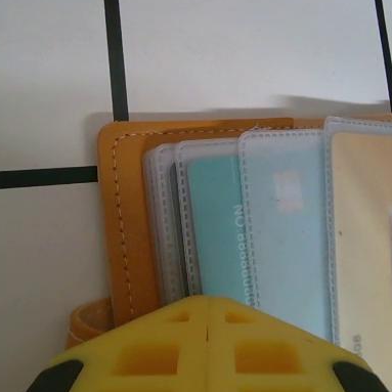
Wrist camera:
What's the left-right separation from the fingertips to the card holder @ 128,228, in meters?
left: 0.019 m

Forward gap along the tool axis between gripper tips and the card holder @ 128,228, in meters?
0.010 m

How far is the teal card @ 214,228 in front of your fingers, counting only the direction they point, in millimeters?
11 mm

